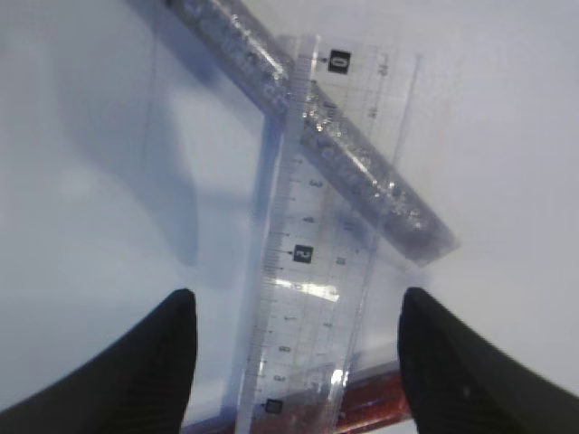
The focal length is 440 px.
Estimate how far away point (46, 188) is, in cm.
13.0
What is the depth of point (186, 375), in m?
0.110
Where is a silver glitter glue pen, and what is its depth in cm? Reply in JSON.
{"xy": [260, 67], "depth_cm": 10.9}
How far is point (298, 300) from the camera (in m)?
0.133
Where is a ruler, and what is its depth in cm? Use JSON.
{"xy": [320, 243], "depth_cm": 12.7}
